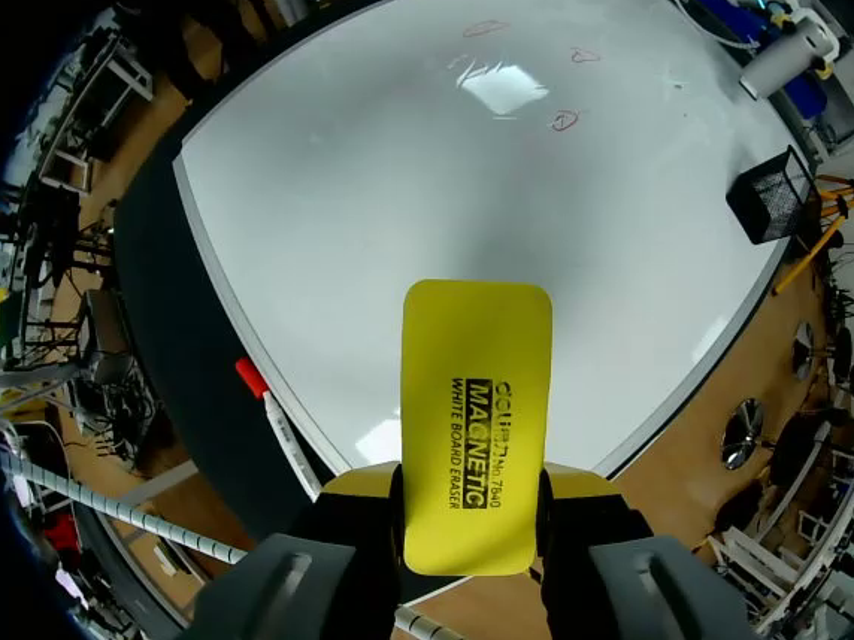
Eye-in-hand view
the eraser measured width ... 0.043 m
